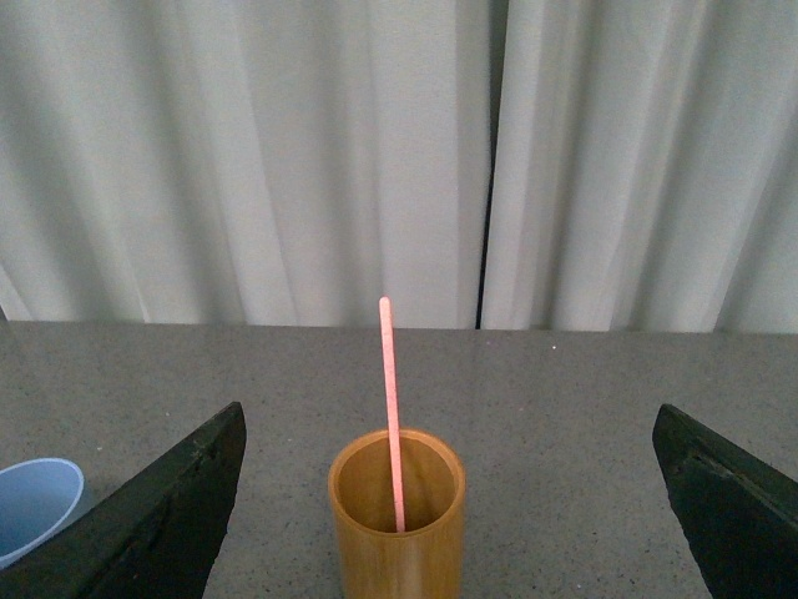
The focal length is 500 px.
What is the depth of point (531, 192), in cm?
56.4
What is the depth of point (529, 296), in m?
0.647
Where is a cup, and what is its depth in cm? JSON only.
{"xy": [387, 564], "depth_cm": 26.2}
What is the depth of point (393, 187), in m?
0.572
